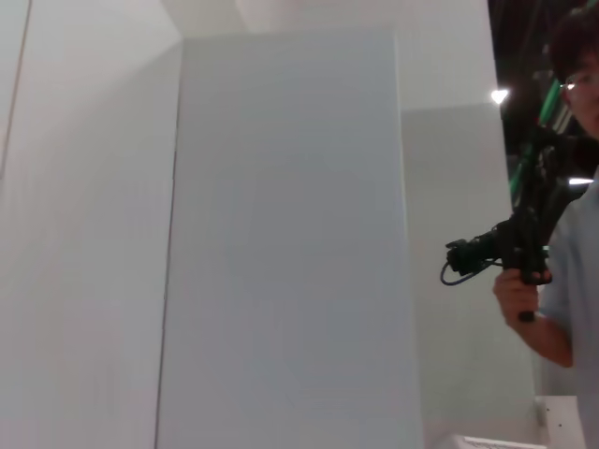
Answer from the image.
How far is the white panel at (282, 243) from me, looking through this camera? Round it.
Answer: It's 89cm away.
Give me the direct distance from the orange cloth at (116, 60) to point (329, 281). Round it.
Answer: I can't tell, because I don't see any orange cloth.
